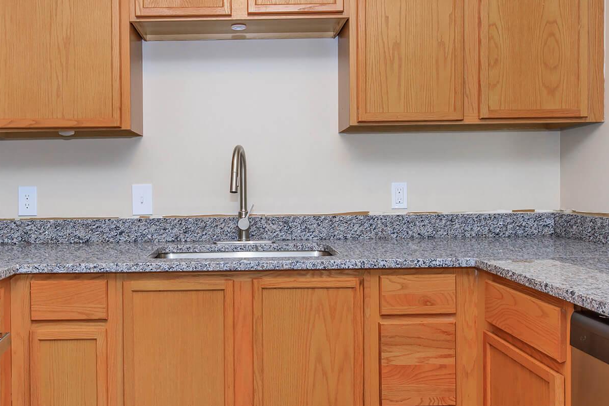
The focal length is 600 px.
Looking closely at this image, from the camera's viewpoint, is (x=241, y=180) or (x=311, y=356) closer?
(x=311, y=356)

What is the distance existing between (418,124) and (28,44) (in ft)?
4.70

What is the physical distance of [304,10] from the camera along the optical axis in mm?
2153

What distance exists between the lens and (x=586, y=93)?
2283 millimetres

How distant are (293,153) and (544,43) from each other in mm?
993

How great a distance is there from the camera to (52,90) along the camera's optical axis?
81.3 inches

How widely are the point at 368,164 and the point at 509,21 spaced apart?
2.38ft

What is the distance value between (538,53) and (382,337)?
3.84 feet

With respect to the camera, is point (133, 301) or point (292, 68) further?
point (292, 68)

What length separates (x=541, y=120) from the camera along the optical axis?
7.52ft

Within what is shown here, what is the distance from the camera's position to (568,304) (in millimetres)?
1446

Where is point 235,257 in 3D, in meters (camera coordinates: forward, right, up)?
(2.20, -0.26, -0.20)

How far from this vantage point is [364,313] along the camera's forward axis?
76.1 inches

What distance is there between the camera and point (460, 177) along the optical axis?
2561 millimetres

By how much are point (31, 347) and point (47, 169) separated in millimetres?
853

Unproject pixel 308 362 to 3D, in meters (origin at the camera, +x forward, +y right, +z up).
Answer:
(1.91, 0.01, -0.50)

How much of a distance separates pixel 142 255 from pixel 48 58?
2.58 ft

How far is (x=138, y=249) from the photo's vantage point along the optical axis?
2.19 metres

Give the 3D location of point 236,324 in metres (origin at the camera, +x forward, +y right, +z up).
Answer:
(1.88, -0.22, -0.39)

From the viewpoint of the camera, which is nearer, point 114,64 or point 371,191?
point 114,64

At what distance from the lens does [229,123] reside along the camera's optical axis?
96.4 inches
